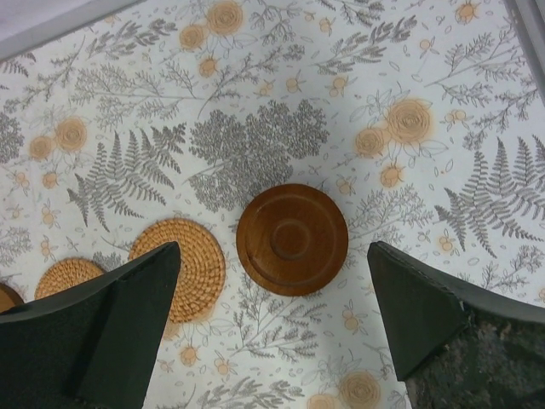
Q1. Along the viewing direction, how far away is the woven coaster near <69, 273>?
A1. Approximately 14.2 in.

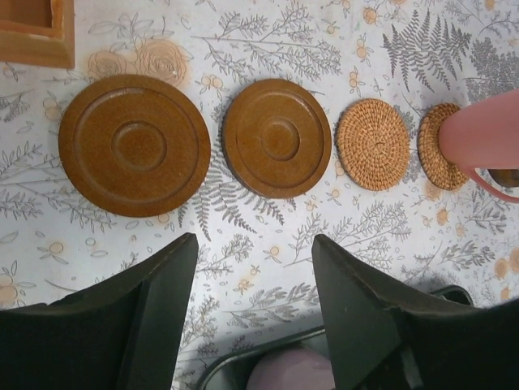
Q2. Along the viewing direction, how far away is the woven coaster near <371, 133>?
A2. Approximately 13.2 in.

